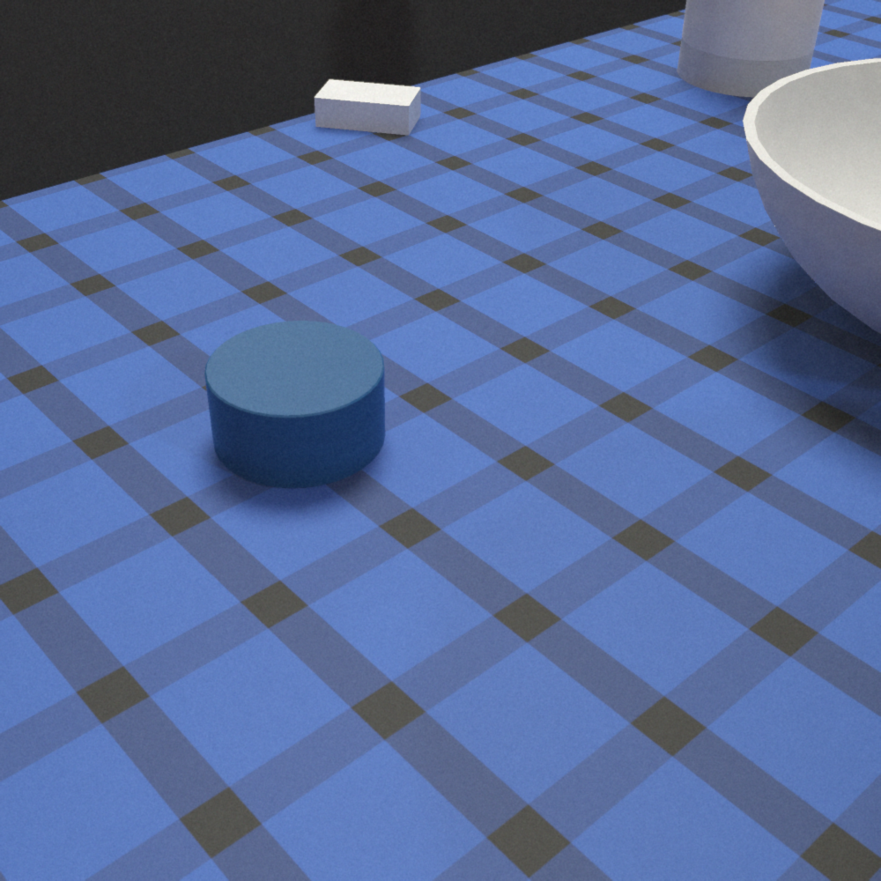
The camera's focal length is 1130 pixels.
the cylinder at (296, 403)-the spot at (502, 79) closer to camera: The cylinder at (296, 403).
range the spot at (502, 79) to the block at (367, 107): 3.3 inches.
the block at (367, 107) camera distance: 16.7 inches.
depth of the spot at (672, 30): 21.3 inches.
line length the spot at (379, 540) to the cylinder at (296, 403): 1.4 inches.
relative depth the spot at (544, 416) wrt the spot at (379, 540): 1.5 inches.
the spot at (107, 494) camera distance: 9.9 inches.
